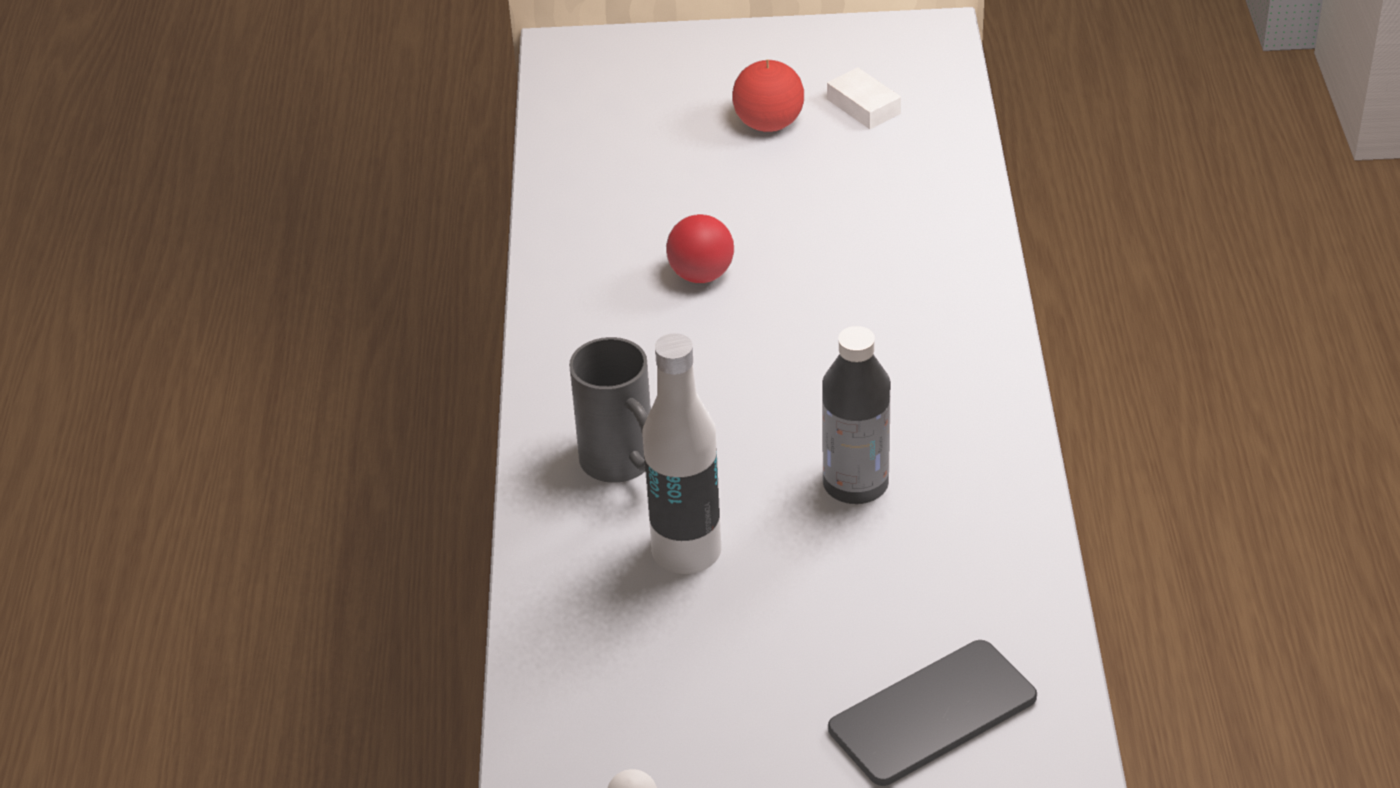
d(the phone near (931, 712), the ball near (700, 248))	0.57 meters
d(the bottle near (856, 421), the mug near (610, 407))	0.21 meters
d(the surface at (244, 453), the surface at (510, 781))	1.47 meters
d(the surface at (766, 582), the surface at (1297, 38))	2.14 meters
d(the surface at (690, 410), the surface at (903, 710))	0.29 meters
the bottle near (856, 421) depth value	2.01 meters
